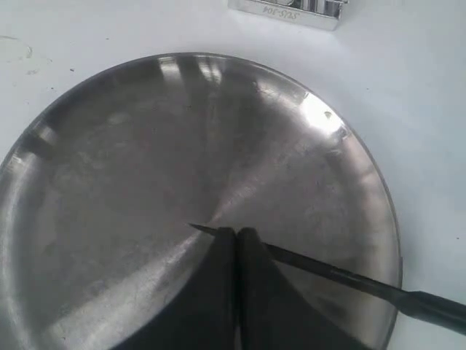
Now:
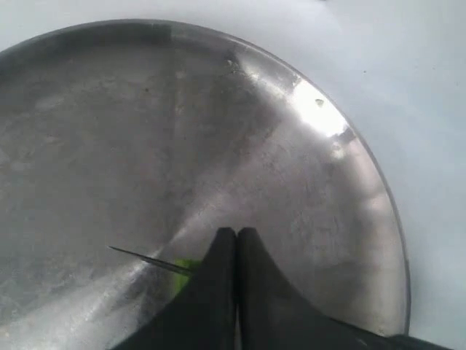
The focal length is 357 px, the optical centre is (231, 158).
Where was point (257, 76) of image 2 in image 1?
[276, 94]
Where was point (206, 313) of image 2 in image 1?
on the gripper
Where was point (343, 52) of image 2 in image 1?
[348, 73]
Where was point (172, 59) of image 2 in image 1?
[208, 83]
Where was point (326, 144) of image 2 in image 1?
[331, 146]
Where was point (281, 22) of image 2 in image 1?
[295, 49]
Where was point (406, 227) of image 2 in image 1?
[401, 214]
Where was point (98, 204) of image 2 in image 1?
[156, 193]
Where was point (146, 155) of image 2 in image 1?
[190, 157]
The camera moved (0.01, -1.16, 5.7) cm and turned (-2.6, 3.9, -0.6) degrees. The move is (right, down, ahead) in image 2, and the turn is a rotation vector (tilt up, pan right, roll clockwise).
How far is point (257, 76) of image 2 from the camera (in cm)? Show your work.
In image 1: (276, 94)
Lens distortion: small
Corrected for the turn = (276, 94) rotated by (2.6, -3.9, 0.6) degrees = (253, 78)
Parallax in x = 253 - 257 = -4 px, too small to triangulate
Depth: about 22.7 cm
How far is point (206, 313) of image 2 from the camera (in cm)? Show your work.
In image 1: it moves with the camera, so can't triangulate
Depth: about 7.0 cm
